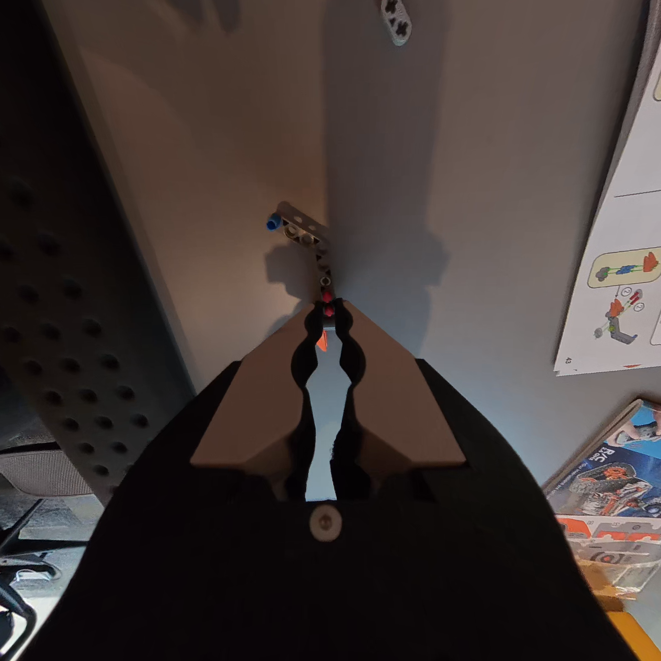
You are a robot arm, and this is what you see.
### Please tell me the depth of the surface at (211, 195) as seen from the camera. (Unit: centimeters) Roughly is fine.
14 cm

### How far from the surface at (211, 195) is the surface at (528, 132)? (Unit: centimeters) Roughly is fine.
15 cm

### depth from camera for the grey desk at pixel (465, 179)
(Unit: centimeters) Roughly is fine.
13 cm

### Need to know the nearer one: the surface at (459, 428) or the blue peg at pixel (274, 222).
the surface at (459, 428)

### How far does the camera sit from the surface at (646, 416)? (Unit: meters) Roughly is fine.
0.18 m

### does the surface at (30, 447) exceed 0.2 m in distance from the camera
yes

